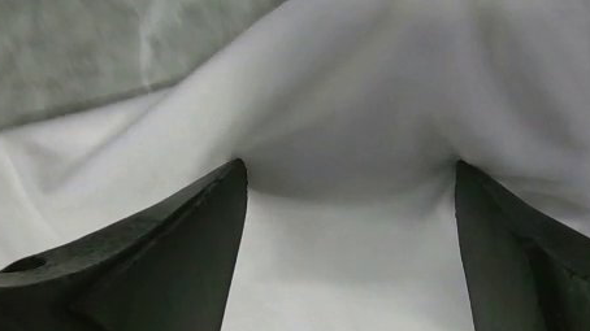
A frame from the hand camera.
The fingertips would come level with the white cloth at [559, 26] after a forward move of 1.6 cm.
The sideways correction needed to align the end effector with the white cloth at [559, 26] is 5.3 cm right.
